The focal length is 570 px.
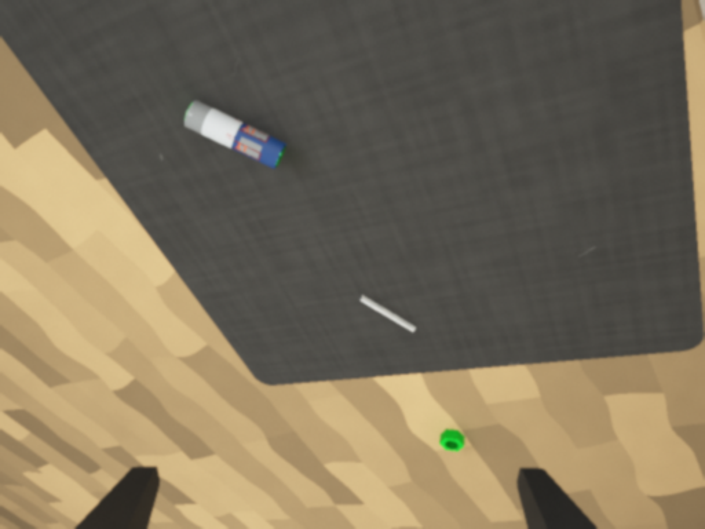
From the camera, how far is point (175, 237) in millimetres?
359

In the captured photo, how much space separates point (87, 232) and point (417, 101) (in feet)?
0.78

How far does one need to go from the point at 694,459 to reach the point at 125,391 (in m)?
0.45

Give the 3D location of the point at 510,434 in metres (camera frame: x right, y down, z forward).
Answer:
(0.115, 0.124, 0.415)

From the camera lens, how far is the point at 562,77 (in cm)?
24.2

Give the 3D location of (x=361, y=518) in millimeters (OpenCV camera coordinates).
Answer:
(9, 248, 557)

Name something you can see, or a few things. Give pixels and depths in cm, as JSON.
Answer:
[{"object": "battery", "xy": [234, 134], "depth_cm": 28.3}, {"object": "nut", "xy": [452, 440], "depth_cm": 42.1}]

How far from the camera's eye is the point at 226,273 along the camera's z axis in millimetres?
370

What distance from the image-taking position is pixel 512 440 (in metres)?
0.42

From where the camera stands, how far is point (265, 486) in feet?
1.83

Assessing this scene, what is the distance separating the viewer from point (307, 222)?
326 mm

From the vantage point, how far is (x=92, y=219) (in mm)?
366

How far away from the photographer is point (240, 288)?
376mm

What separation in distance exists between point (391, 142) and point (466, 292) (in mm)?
105

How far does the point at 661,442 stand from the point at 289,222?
0.29 meters

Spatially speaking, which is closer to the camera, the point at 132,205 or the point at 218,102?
the point at 218,102

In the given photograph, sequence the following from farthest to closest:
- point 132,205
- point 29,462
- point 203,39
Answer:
point 29,462
point 132,205
point 203,39

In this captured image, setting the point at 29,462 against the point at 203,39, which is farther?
the point at 29,462
